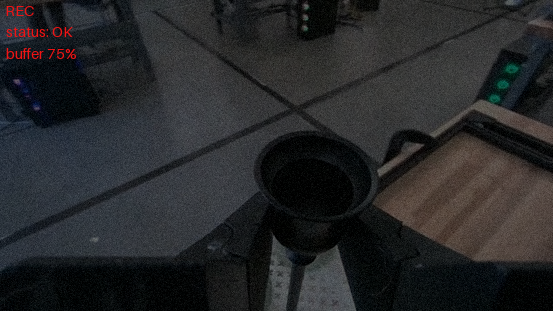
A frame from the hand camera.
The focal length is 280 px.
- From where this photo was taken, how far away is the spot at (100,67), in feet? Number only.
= 9.6
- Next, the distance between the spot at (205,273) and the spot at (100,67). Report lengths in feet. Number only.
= 11.8
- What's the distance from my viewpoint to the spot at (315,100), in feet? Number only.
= 8.3
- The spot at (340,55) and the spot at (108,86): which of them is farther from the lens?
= spot at (340,55)
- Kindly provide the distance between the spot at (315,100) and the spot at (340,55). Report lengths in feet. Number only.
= 3.4
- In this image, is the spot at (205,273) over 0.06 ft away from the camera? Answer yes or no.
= Yes
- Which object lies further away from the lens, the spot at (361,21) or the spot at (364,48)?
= spot at (361,21)
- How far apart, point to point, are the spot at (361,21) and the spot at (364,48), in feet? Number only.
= 3.2
